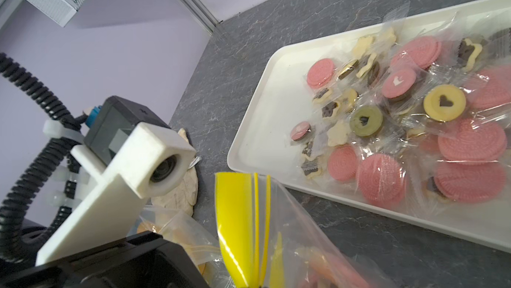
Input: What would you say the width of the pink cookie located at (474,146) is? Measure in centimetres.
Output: 3.0 centimetres
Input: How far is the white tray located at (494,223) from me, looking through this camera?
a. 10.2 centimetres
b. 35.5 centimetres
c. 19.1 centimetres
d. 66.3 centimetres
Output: c
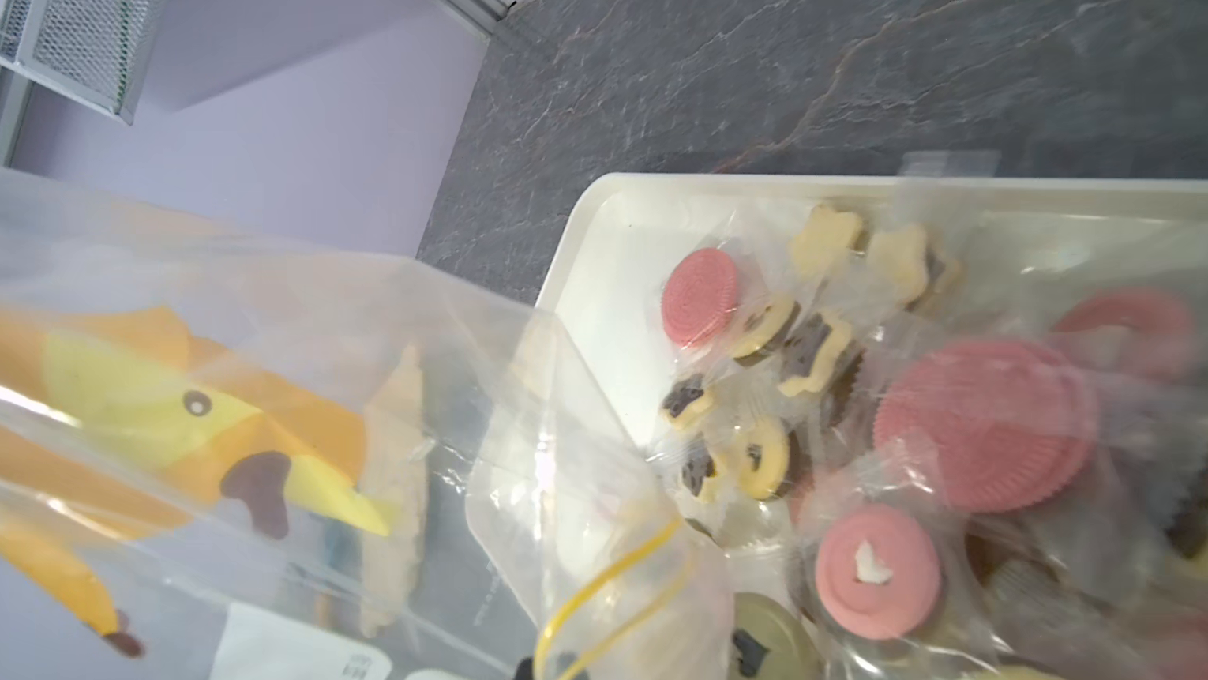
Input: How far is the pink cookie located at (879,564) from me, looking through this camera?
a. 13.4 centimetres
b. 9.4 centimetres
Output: a
